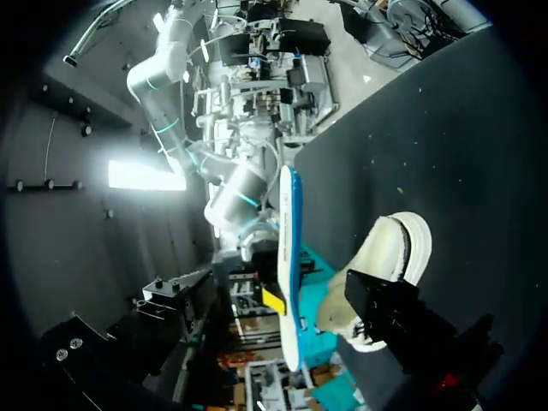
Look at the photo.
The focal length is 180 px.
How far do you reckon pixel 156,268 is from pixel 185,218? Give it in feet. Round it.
approximately 6 feet

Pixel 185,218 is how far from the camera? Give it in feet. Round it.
approximately 14 feet

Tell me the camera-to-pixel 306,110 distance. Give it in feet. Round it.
approximately 7 feet

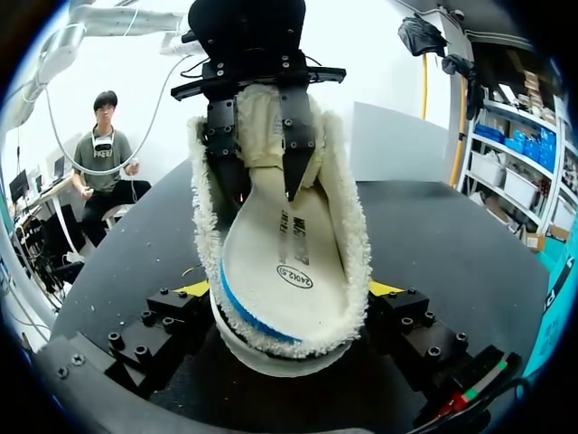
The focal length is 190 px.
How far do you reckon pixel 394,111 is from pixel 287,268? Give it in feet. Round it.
approximately 1 foot

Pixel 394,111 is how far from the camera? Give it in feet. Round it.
approximately 1 foot

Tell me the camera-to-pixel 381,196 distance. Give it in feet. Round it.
approximately 1 foot

